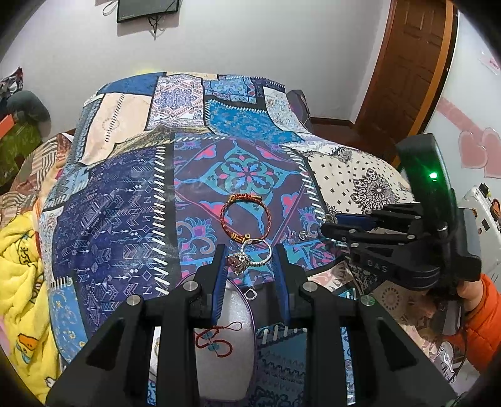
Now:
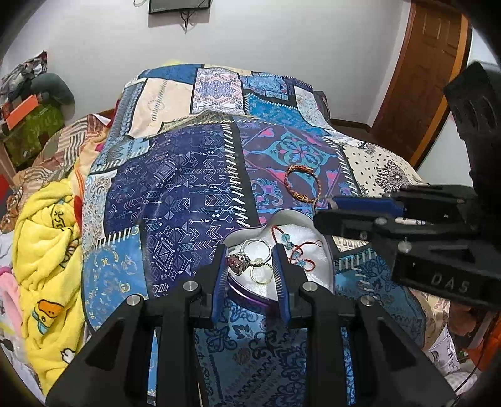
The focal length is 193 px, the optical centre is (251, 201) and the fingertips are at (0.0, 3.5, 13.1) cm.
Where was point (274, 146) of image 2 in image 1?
[213, 170]
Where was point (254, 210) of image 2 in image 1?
[176, 262]
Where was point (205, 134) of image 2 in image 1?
[134, 164]
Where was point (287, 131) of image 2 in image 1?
[235, 147]
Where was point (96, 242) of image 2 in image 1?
[50, 284]
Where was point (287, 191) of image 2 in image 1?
[224, 231]
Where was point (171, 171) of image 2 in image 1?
[95, 215]
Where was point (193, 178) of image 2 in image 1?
[118, 222]
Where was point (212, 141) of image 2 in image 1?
[141, 172]
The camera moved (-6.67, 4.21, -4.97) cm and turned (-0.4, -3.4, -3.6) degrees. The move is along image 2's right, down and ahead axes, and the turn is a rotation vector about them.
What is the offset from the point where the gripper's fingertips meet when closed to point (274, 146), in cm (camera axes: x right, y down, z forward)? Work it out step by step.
Same point in image 1: (213, 170)
Lens distortion: small
Corrected for the turn = (213, 170) rotated by (0.4, 3.4, 3.6) degrees = (227, 167)
Parallax in x = 227 - 274 = -47 px
Pixels from centre = 227 - 251 = -24 px
Depth = (focal length × move right - pixels from centre × move ahead) / parallax = (193 × (-6.67) - (-24) × (-4.97)) / (-47) = (-1287.31 - 119.28) / (-47) = -1406.59 / (-47) = 29.9 cm
Right of the camera ≈ 3.8 cm
Down from the camera ≈ -8.9 cm
Offset = (right, down, depth) - fingertips = (3.8, -8.9, 29.9) - (0.0, 3.5, 13.1) = (3.8, -12.4, 16.8) cm
Between the fingers? no
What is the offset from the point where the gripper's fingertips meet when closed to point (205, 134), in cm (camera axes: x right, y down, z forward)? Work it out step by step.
Same point in image 1: (134, 164)
Lens distortion: too large to triangulate
Depth ≈ 27.1 cm
Right of the camera ≈ -6.9 cm
Down from the camera ≈ -10.0 cm
Offset = (right, down, depth) - fingertips = (-6.9, -10.0, 27.1) - (0.0, 3.5, 13.1) = (-6.9, -13.5, 14.0) cm
Between the fingers? no
